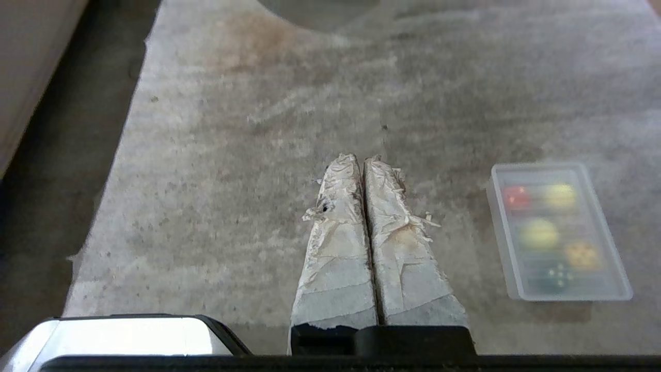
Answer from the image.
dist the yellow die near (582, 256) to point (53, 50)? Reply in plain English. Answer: I get 1323 mm.
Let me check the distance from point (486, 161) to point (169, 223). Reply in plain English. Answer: Somewhere around 766 mm.
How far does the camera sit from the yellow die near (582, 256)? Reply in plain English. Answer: 621 mm or so.
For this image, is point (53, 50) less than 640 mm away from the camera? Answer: No
